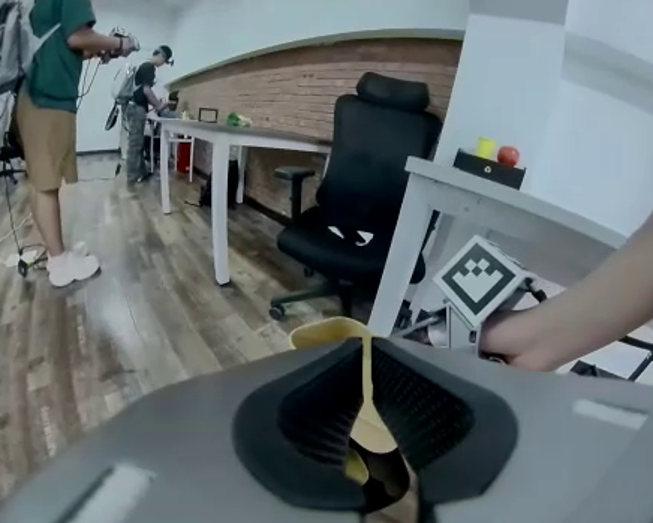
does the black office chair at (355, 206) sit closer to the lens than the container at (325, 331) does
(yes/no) no
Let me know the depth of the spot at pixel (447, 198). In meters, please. 0.333
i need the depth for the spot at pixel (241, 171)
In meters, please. 2.068
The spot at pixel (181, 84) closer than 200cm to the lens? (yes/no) no
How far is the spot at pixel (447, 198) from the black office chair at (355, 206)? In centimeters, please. 70.3
